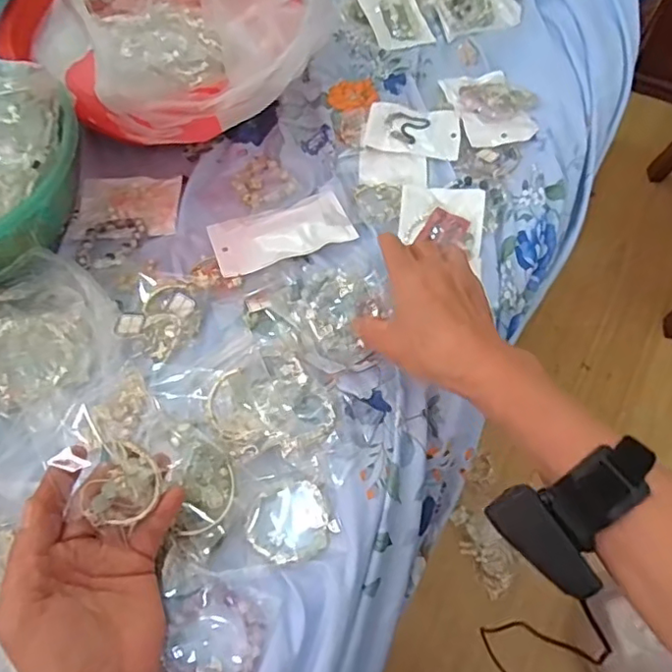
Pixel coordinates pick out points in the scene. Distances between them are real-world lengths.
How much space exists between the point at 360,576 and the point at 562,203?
1.257 feet

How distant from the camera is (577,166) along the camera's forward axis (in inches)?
23.01

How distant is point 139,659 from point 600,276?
131.2cm

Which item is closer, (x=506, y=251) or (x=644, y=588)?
(x=644, y=588)

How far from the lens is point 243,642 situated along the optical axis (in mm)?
356

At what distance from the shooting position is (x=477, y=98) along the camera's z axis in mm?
620

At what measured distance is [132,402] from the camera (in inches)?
17.36

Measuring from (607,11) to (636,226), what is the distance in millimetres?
864

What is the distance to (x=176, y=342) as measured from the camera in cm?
47.7

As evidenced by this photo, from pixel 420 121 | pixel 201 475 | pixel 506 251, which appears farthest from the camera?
pixel 420 121

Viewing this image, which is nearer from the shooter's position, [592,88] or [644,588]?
[644,588]

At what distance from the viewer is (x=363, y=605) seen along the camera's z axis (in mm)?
386

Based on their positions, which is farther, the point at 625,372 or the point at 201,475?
the point at 625,372

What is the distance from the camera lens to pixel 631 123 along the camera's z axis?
1.609m

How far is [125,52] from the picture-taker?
20.69 inches

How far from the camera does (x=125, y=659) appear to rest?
1.040 feet

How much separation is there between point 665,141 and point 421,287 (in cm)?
153.1

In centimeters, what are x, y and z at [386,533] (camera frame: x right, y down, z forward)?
(3.5, 13.9, 40.7)

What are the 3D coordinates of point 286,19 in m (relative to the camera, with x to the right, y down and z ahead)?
(-0.044, -0.278, 0.511)

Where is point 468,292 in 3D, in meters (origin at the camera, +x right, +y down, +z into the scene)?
(0.094, -0.031, 0.414)

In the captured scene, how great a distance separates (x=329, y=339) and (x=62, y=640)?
0.268 metres

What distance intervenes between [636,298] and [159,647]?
1.314m

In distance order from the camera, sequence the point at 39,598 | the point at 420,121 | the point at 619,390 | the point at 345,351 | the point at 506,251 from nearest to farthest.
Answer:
1. the point at 39,598
2. the point at 345,351
3. the point at 506,251
4. the point at 420,121
5. the point at 619,390
